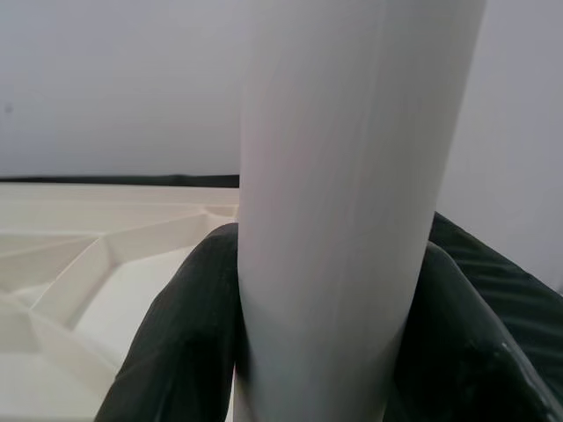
> camera to the point at (337, 356) distance pls
1. 1.4in
2. 2.4in
2.
> What's the distance from my viewpoint to the leg near (352, 202)?
1. 2.2in
2. 1.3in
1.
> So how far away from us is the point at (257, 308) in this picture?
1. 3.6in
2. 2.5in
2.
> More than 1in between the camera and the point at (258, 350)?
1. No
2. Yes
2.
> Work out how far the point at (246, 393) is from the camera's viewpoint.
1. 10.0in
2. 5.2in
3. 2.7in
3.
> Could you tell me how far apart the point at (395, 397) and the leg near (352, 202) really are?
1. 1.6in
2. 3.0in
3. 5.7in
1.
> Can you measure the point at (246, 393) to the point at (337, 356)? (Unit: inches)
0.8in
> For this image, determine the depth of the point at (395, 397).
1. 2.6in
2. 4.6in
3. 1.5in
1.
